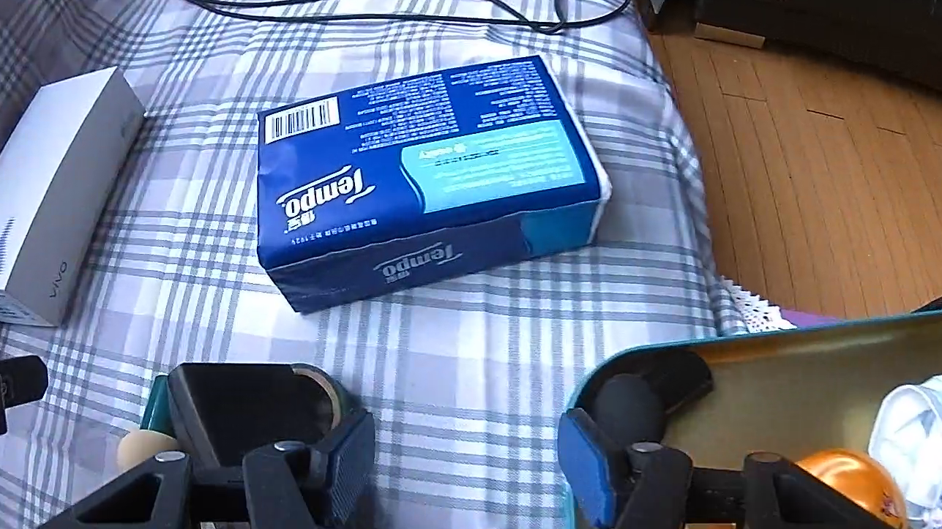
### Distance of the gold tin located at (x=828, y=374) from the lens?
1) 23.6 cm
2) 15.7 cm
1

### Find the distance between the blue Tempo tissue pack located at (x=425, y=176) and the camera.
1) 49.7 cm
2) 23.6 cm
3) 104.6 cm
2

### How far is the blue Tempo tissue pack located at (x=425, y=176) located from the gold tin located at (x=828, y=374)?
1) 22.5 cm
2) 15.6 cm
1

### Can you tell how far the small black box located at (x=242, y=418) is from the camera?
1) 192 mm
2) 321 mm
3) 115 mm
1

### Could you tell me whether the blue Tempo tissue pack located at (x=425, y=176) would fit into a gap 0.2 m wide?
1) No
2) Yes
2

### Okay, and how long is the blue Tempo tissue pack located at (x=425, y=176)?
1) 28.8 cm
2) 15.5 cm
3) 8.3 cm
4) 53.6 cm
2

